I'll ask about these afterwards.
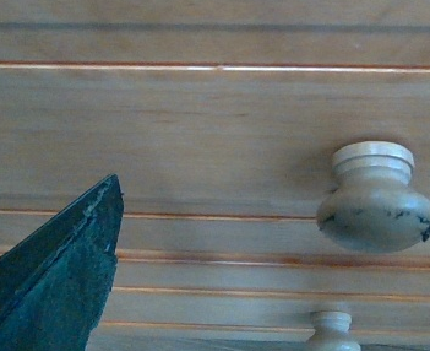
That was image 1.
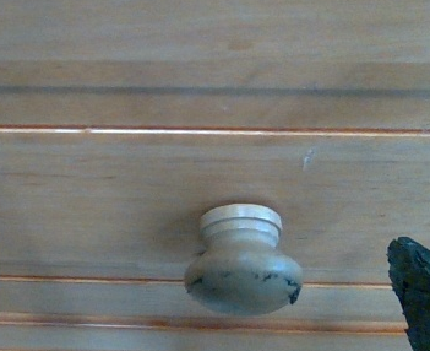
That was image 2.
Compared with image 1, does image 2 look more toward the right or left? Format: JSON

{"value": "right"}

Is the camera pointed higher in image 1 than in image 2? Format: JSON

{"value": "no"}

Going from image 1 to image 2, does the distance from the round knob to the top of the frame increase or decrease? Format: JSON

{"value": "increase"}

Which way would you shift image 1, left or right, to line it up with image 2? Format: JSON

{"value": "left"}

